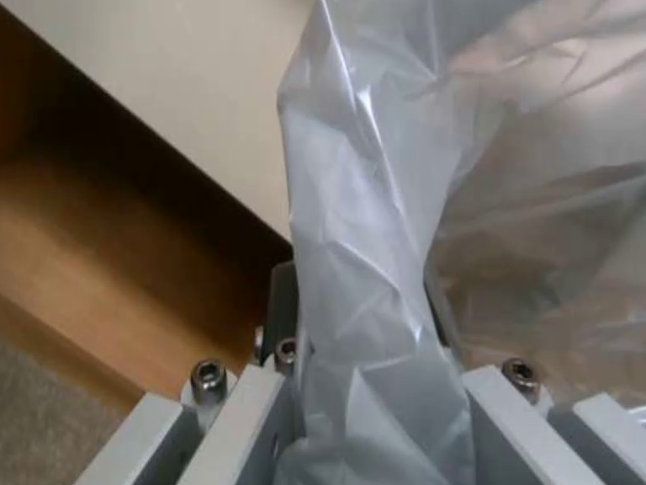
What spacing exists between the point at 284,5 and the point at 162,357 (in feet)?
1.07

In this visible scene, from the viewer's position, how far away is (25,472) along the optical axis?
1.211 ft

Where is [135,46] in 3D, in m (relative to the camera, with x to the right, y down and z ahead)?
(-0.114, -0.089, 0.243)

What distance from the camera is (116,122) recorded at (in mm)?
576

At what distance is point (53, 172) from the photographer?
469 mm

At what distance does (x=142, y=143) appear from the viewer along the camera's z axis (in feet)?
1.93

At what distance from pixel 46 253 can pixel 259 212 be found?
28.0cm

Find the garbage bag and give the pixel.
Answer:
(368, 282)

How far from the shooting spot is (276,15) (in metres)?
0.23

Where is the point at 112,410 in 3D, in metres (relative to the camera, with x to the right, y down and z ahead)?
(-0.234, 0.140, 0.440)

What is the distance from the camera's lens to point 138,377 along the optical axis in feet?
1.35

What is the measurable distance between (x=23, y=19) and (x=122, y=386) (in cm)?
27.3

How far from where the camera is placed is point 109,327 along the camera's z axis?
1.370 ft

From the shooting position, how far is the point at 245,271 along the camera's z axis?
1.920 ft

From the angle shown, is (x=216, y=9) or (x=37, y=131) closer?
(x=216, y=9)

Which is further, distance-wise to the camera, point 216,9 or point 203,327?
point 203,327

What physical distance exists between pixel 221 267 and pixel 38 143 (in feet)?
0.82

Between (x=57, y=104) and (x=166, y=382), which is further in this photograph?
(x=57, y=104)
